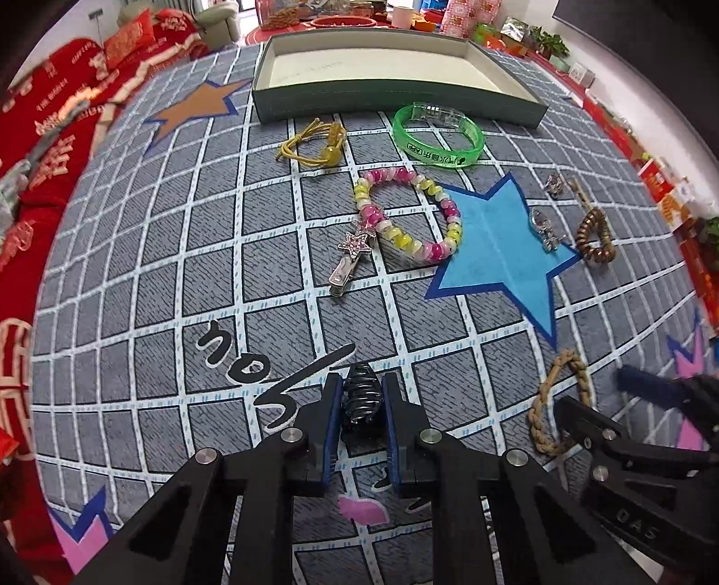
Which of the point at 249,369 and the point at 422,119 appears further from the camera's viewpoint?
the point at 422,119

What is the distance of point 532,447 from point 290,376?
13.3 cm

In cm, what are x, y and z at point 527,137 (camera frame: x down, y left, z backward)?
(-16.0, -16.8, -21.6)

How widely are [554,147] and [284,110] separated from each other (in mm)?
267

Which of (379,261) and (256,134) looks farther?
(256,134)

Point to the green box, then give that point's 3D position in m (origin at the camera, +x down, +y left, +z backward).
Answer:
[392,100], at (-0.164, -0.027, -0.199)

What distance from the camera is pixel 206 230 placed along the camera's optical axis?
0.510 ft

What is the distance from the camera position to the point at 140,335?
0.421 feet

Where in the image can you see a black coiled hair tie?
(361, 399)

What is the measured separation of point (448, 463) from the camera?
6.2cm

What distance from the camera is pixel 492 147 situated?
0.200 meters

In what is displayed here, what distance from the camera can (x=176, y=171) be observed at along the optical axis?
0.586 feet

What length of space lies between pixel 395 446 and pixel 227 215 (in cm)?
15.9

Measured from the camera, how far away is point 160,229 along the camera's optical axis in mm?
156

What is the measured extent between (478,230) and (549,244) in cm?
5.7

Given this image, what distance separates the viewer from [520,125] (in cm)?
22.5

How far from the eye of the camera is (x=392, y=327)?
0.448 ft

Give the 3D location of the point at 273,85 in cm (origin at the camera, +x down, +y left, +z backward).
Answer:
(-22.1, 9.1, -22.8)

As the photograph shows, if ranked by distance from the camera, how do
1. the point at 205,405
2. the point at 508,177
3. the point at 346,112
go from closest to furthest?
1. the point at 205,405
2. the point at 508,177
3. the point at 346,112
